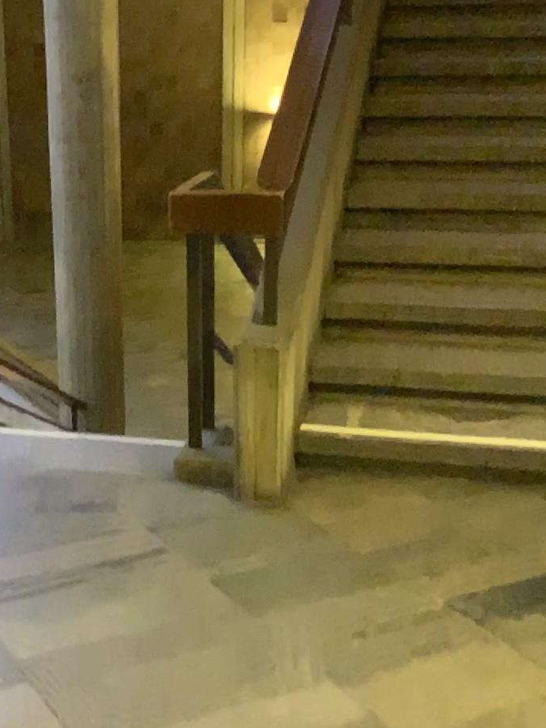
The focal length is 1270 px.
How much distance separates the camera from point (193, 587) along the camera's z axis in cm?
331

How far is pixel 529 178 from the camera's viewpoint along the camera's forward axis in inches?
197

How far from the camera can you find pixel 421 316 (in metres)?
4.57

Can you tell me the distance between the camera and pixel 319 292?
4.63 meters

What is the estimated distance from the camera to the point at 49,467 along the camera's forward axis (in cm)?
407

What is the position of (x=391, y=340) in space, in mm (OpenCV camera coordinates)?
(411, -79, 4503)

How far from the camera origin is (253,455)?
377 cm

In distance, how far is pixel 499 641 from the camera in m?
3.07

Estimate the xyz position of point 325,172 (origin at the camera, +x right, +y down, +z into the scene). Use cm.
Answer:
(16, -61, 410)

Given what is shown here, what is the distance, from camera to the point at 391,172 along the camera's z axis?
4.99 m

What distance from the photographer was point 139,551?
138 inches
